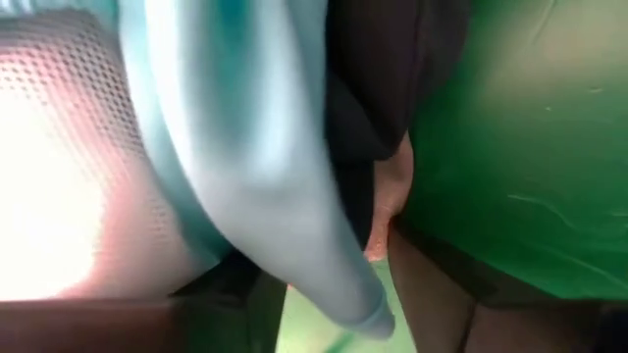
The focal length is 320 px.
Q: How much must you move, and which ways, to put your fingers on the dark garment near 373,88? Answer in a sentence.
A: The fingertips need to go 0.5 cm to the right, 4.8 cm up and 1.0 cm back.
